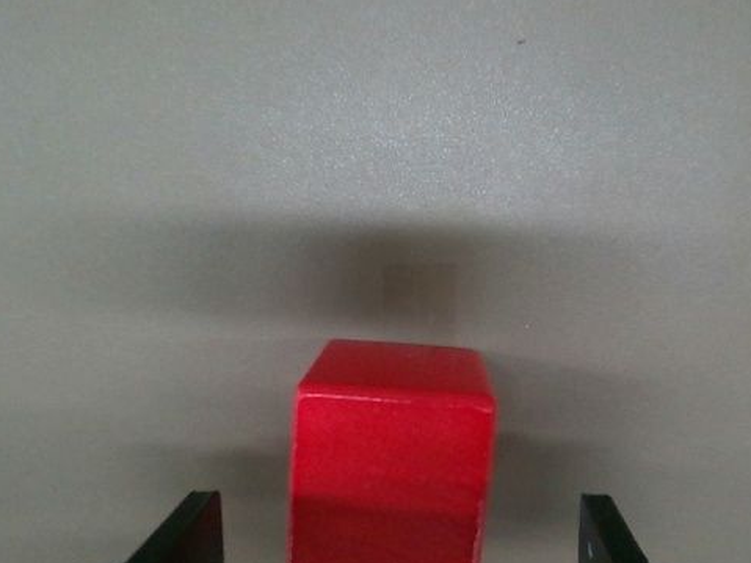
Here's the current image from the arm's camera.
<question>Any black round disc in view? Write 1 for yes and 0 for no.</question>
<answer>0</answer>
